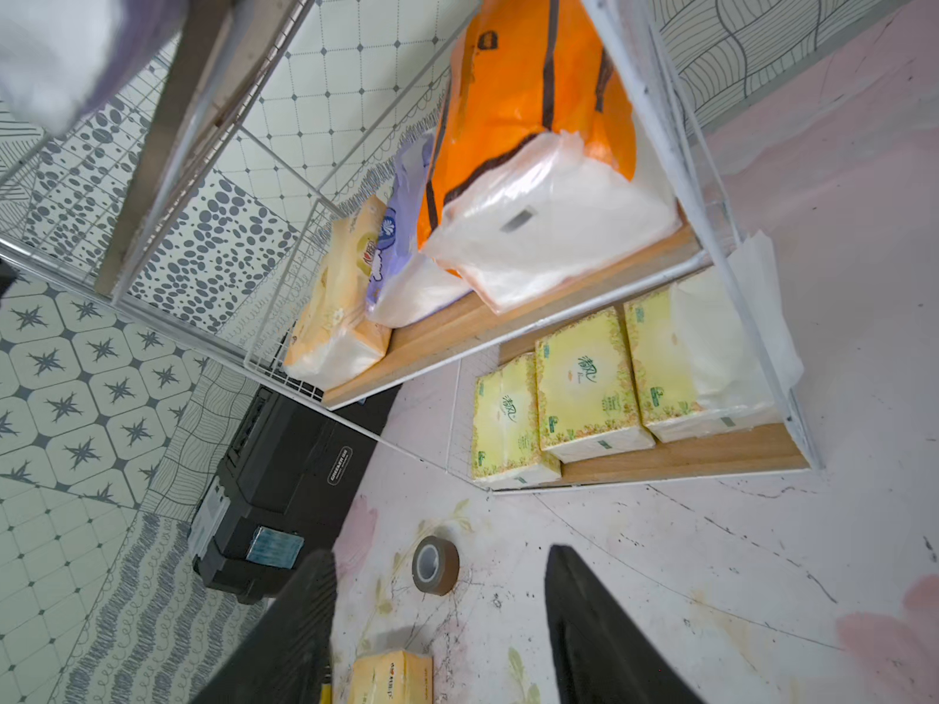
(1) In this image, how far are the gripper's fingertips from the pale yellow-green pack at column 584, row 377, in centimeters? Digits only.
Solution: 31.9
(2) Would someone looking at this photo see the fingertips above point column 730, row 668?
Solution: yes
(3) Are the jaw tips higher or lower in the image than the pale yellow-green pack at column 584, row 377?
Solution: lower
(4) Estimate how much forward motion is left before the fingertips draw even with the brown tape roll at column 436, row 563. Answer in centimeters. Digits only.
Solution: 24.6
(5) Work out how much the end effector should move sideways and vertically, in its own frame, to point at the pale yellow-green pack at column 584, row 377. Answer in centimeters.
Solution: 14.0 to the right; 10.8 down
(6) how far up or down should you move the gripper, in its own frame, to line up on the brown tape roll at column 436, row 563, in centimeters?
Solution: 33.5 down
